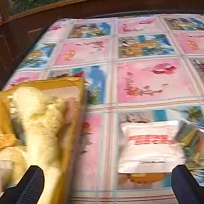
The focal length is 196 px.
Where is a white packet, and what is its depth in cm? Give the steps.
Location: (148, 148)
Edge pixels: (122, 148), (180, 146)
Size in the image = sqrt((180 - 122)^2 + (148 - 146)^2) = 58 px
Physical size: about 7.2 cm
Distance = focal length * physical size / size in the image = 196 * 7.2 / 58 = 24.3 cm
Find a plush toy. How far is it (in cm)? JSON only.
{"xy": [41, 123], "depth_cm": 22.4}
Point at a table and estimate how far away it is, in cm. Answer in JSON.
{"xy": [148, 78], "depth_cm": 34.6}
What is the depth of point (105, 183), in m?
0.216
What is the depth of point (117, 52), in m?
0.439
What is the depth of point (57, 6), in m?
1.183
